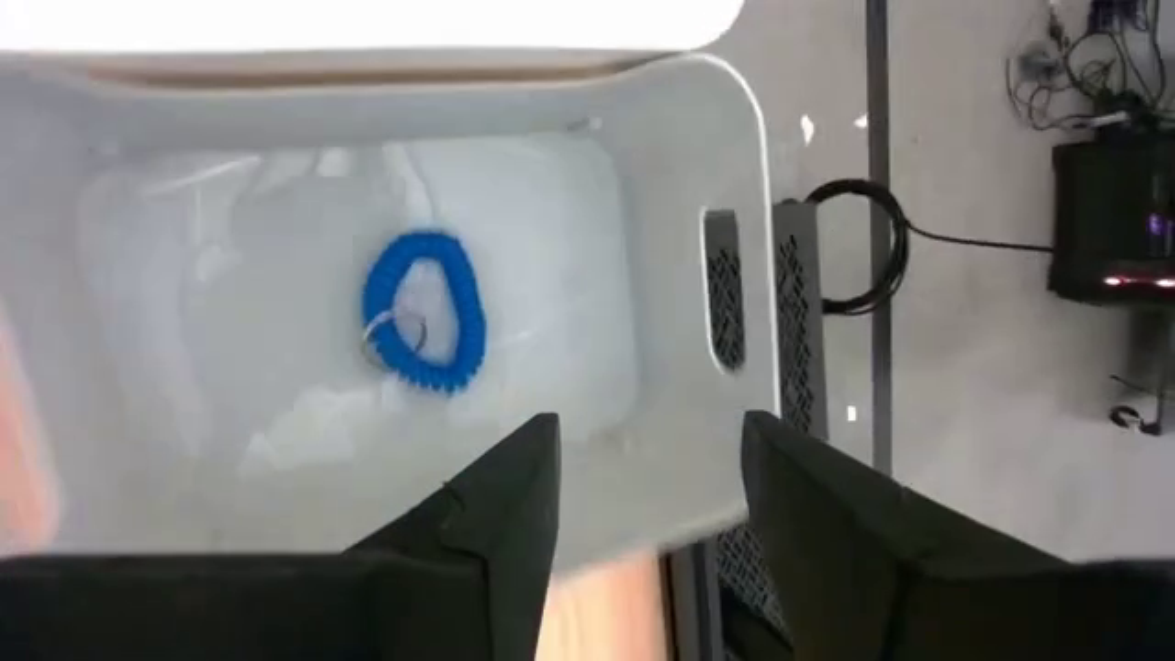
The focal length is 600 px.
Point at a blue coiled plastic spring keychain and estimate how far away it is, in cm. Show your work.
Location: (443, 377)
Edges: (407, 233), (438, 391)
Size in the image = √((438 − 407)² + (391 − 233)²) = 161 px
Real size ≈ 5.6 cm
Distance = focal length × real size / size in the image = 600 × 5.6 / 161 = 20.9 cm
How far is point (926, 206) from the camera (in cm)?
151.1
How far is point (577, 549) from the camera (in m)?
0.174
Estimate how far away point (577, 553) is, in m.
0.173
